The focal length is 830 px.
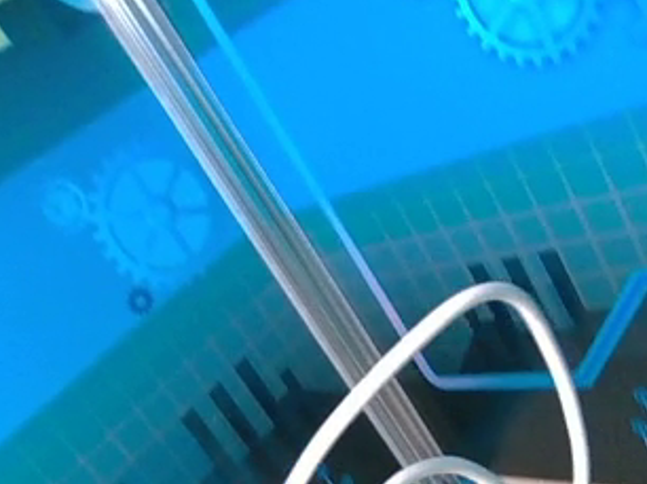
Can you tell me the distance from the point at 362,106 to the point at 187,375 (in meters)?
0.334

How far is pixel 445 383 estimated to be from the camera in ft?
3.125

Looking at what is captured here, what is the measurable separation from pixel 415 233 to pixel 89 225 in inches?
12.89

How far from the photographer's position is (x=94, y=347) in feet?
2.692

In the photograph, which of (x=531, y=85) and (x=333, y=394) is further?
(x=333, y=394)

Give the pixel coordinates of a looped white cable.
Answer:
[491,292]

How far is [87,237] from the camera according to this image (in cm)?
83.7

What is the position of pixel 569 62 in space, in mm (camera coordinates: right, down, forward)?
(184, -133, 632)

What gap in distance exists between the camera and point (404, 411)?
1016mm

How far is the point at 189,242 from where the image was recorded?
0.904 metres

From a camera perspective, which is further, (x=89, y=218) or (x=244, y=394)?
(x=244, y=394)

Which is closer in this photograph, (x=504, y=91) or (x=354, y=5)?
(x=504, y=91)

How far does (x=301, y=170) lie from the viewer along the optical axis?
904mm

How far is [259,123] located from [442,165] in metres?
0.230

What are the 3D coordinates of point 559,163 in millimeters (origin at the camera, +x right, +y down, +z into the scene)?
(194, -63, 687)

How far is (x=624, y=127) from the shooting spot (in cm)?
63.2

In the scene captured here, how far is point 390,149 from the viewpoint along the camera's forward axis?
0.801 m

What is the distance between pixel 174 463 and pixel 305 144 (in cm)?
36.0
